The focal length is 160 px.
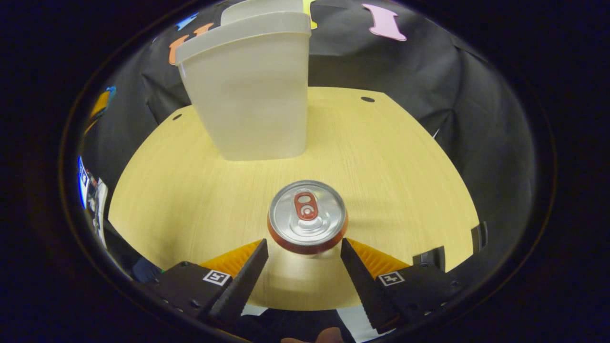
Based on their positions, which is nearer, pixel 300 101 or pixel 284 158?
pixel 300 101

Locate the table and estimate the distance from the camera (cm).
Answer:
(405, 162), 26.1 cm

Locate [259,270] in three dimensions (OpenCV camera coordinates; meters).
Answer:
(-0.042, 0.095, 0.107)

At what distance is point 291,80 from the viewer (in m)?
0.153

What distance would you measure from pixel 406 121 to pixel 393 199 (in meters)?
0.336

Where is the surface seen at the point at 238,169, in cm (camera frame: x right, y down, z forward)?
(-12.5, -1.5, 26.0)

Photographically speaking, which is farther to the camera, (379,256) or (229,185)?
(229,185)

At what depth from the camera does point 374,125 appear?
347mm

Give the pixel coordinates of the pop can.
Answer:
(307, 216)

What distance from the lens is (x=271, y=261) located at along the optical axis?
161 millimetres

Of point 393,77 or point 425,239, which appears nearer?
point 425,239

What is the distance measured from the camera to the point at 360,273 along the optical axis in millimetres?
83

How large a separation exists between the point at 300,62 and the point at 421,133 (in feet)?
1.280

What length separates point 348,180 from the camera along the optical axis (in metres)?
0.240

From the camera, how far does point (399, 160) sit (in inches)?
10.41

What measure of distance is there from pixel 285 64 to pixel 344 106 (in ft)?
1.077

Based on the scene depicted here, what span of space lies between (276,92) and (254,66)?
52mm

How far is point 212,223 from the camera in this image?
19.1cm

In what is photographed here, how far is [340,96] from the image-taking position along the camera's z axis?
0.470 metres
